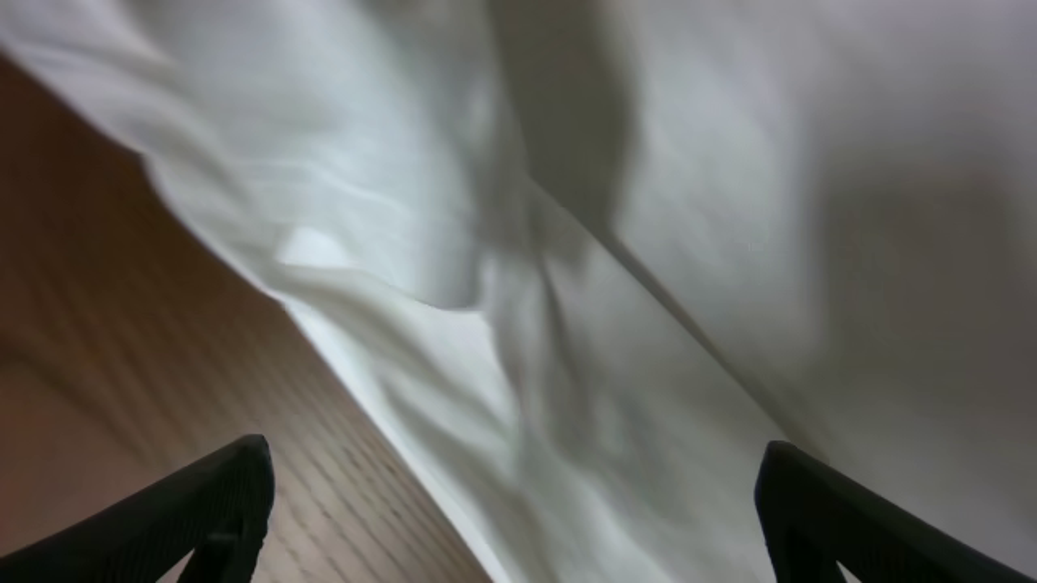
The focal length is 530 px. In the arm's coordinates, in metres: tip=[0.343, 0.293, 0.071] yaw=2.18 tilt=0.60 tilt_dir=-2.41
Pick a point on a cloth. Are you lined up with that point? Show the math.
Cloth: at (657, 282)
Going straight down, the gripper lands at: (534, 437)
Gap right in the image ≈ 0.041 m
Gap up in the image ≈ 0.050 m
Image right, in the arm's axes = (cos(yaw), sin(yaw)) = (cos(2.18), sin(2.18)) = (-0.572, 0.820)
Image up, in the arm's axes = (-sin(yaw), cos(yaw)) = (-0.820, -0.572)
Move = gap right * image right + gap up * image up = 0.041 * (-0.572, 0.820) + 0.050 * (-0.820, -0.572) = (-0.064, 0.005) m
Goal = tip + move = (0.343, 0.293) + (-0.064, 0.005) = (0.279, 0.298) m
Length of the move = sqrt((-0.064)^2 + 0.005^2) = 0.064 m
Lined up (within 0.02 m)? 0.064 >= 0.02, so no
